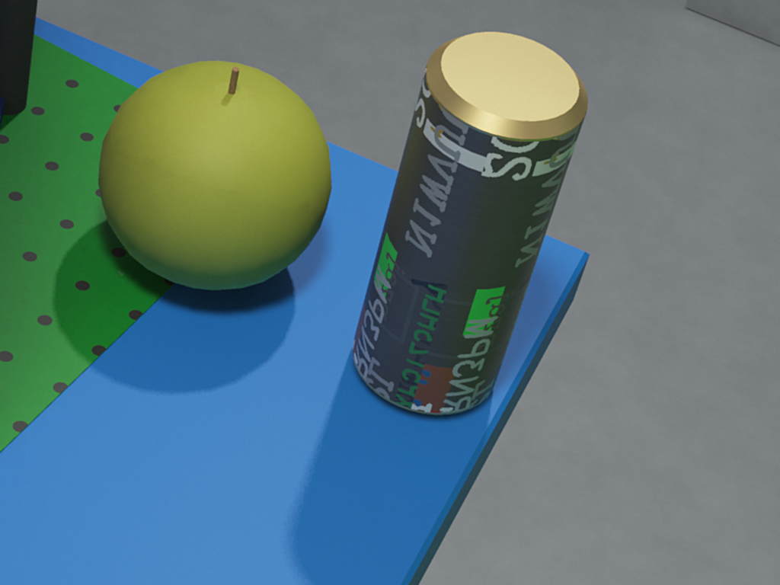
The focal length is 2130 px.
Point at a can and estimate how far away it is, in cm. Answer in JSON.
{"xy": [467, 219], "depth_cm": 68.2}
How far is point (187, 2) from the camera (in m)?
2.40
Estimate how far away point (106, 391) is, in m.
0.73
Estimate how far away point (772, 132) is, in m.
2.44
